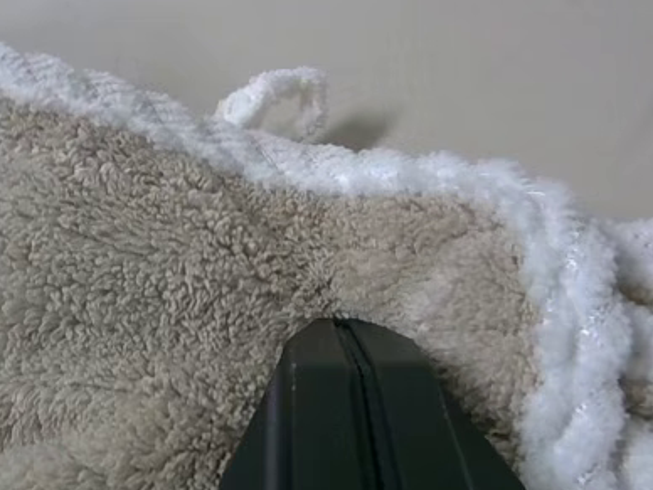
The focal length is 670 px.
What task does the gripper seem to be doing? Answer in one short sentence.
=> It seems to be handling a fluffy cloth.
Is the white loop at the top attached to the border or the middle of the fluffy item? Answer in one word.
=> Border
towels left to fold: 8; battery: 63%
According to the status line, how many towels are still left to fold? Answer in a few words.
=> 8 towels
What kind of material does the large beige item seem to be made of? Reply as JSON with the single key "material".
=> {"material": "fabric"}
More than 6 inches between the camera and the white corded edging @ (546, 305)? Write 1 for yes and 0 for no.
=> 0
